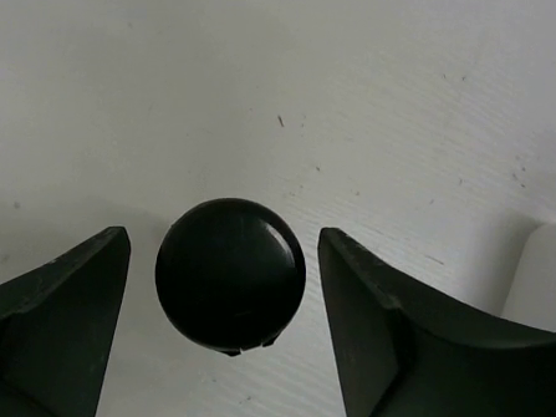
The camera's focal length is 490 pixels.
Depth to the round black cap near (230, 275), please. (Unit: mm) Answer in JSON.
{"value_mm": 128}
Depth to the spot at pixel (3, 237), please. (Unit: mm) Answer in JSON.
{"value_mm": 214}
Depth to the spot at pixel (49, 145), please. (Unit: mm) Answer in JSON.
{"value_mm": 223}
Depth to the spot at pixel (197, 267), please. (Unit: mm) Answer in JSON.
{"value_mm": 127}
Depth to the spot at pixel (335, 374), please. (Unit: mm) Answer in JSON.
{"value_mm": 238}
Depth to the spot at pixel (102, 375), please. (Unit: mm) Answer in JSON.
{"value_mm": 125}
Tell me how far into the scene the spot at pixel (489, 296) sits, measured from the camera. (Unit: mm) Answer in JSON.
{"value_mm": 258}
